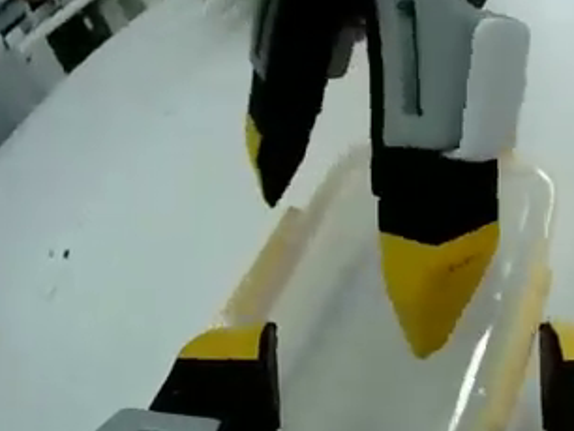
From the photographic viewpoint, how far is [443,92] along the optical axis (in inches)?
2.98

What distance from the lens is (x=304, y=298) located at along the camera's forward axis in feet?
0.789

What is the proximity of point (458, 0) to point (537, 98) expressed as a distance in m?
0.252

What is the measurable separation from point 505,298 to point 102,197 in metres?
0.389

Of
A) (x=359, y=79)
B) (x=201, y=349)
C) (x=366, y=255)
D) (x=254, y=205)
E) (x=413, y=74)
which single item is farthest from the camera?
(x=359, y=79)

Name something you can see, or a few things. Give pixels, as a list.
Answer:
- clear container (396, 401)

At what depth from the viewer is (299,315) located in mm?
235

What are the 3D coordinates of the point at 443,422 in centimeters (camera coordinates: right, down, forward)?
(6.6, 10.5, 16.6)

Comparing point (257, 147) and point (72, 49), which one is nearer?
point (257, 147)

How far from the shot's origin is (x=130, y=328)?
0.916 ft

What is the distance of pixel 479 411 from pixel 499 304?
0.198 feet

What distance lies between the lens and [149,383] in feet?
0.803

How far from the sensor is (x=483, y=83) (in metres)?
0.071

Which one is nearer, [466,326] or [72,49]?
[466,326]

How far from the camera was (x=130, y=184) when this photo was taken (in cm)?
39.4

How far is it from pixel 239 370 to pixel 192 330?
178 millimetres

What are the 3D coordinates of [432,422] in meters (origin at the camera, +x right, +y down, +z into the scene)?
(0.061, 0.105, 0.168)

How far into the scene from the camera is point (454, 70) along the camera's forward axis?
7.2 centimetres
